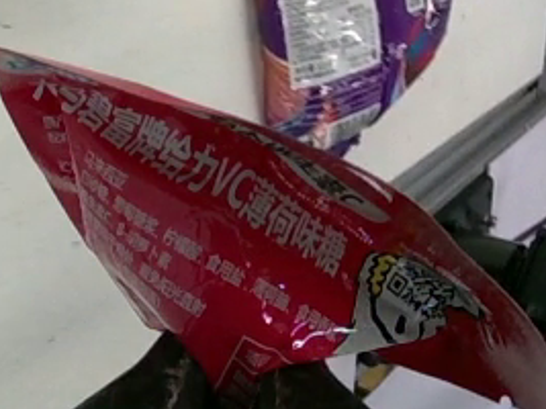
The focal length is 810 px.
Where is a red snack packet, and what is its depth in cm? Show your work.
Position in the image: (250, 236)
Endpoints: (201, 363), (295, 141)
Apparent size = √((295 - 201)² + (363 - 141)²) = 241 px
Actual size ≈ 3.4 cm
Depth = focal length · actual size / apparent size = 810 · 3.4 / 241 = 11.4 cm
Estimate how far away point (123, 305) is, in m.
0.336
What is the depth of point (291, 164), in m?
0.111
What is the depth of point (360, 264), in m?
0.104
